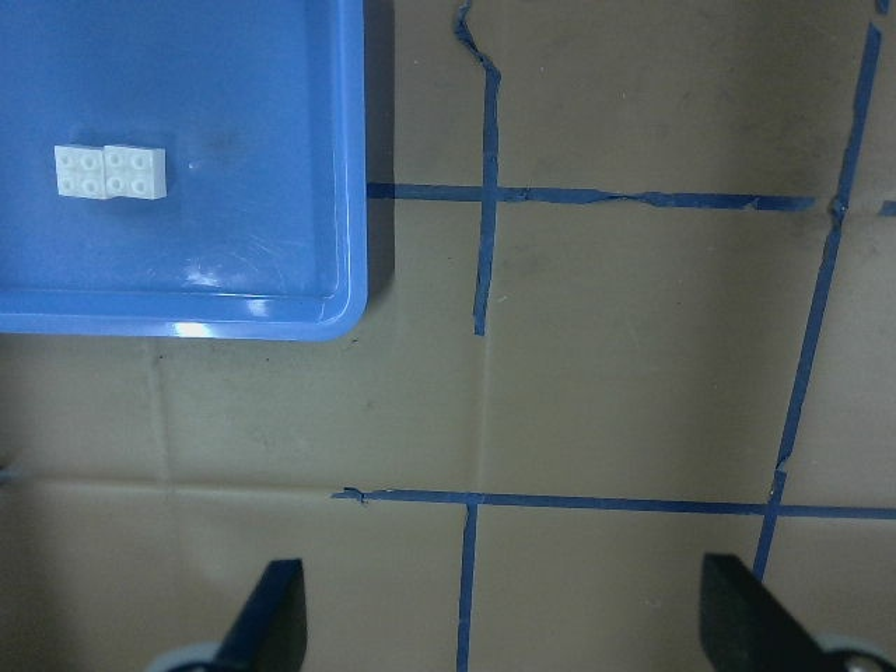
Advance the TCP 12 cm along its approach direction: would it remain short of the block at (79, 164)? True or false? true
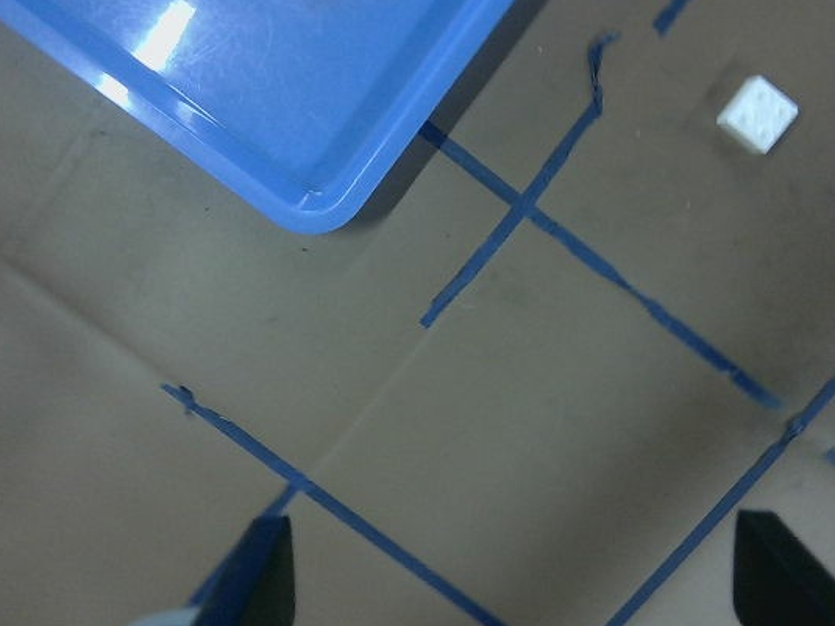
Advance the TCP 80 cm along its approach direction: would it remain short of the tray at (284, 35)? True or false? false
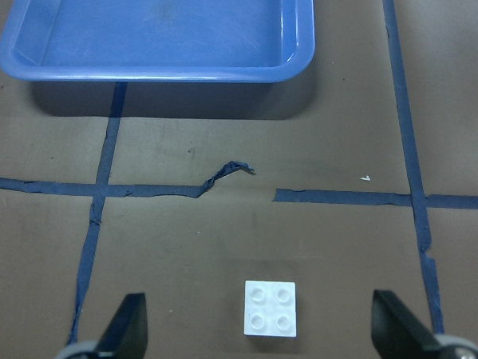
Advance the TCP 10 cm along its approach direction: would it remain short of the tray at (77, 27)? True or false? true
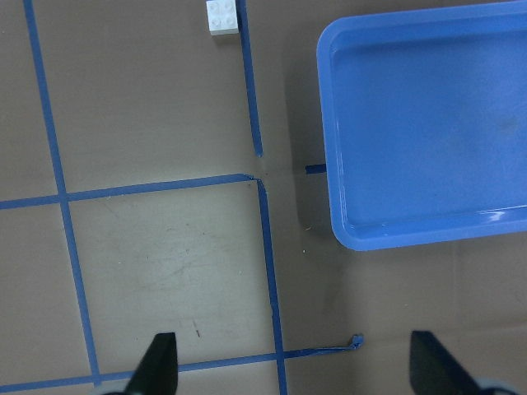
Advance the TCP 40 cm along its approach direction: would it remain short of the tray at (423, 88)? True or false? false
